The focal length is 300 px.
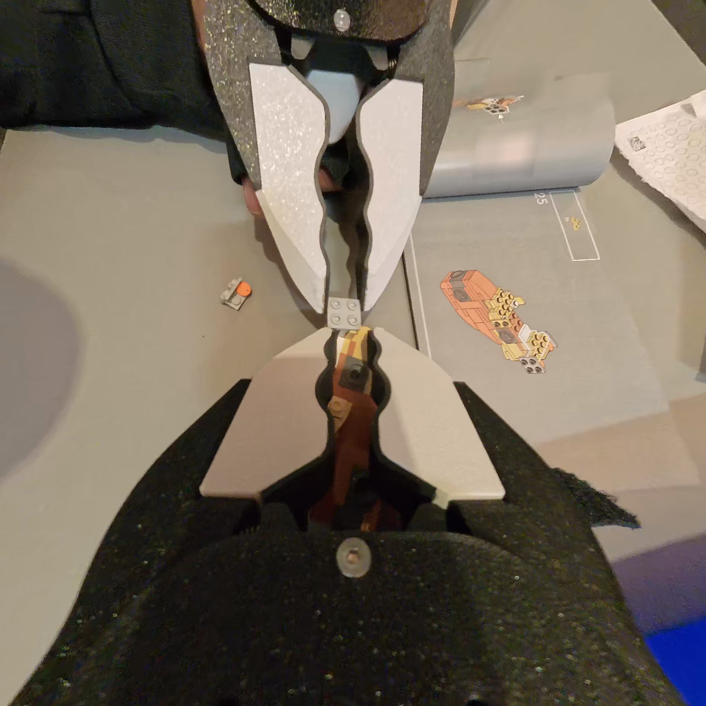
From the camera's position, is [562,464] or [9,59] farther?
[9,59]

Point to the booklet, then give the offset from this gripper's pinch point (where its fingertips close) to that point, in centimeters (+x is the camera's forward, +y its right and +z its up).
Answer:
[535,305], offset (3.1, 10.8, 1.8)

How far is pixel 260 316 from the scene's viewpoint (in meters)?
0.176

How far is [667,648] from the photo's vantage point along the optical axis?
117mm

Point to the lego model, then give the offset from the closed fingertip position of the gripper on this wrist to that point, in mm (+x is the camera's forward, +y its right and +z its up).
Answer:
(351, 405), offset (-15, -1, -32)

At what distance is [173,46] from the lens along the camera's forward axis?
174 millimetres

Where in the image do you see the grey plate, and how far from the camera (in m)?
[344,312], 0.140 m

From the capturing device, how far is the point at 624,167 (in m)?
0.211

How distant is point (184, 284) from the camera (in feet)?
0.601

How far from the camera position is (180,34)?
0.171m

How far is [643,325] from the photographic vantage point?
17.3cm

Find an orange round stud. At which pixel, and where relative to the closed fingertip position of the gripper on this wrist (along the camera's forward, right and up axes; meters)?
[245, 289], offset (0.030, -0.063, 0.028)

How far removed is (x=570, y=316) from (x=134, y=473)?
25.1 cm

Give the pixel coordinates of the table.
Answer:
(134, 343)

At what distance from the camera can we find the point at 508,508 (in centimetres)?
6.1

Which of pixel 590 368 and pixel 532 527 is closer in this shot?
pixel 532 527

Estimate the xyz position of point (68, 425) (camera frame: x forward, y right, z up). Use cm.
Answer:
(15.6, -15.0, -3.8)

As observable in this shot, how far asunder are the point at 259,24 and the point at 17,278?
206 millimetres

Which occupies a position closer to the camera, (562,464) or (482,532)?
(482,532)

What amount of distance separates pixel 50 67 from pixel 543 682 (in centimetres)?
34.3

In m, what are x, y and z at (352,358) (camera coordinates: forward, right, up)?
(0.141, 0.000, -0.003)

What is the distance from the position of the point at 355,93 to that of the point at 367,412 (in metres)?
0.140

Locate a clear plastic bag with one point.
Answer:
[665,160]
